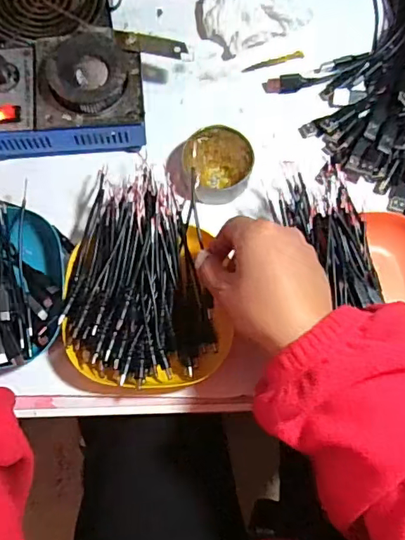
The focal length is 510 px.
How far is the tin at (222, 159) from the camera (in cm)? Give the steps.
Opposite edges: (218, 125), (218, 204)
True span ≈ 7.2 cm
Span in pixels = 204 - 125 = 79 px
Distance from the camera = focal length · true span / span in pixels = 510 · 7.2 / 79 = 46.5 cm
